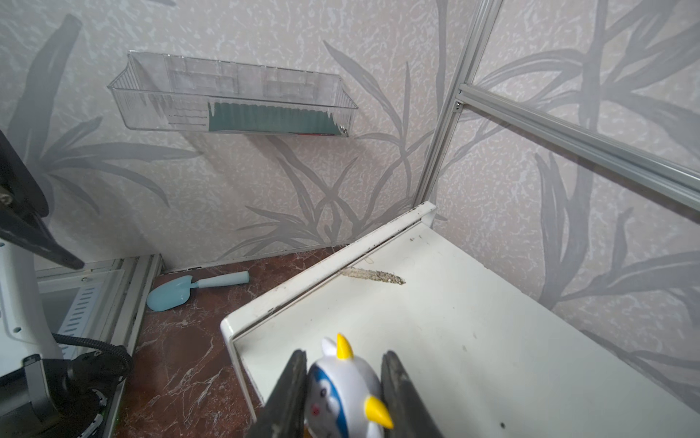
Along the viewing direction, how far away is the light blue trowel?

0.518 m

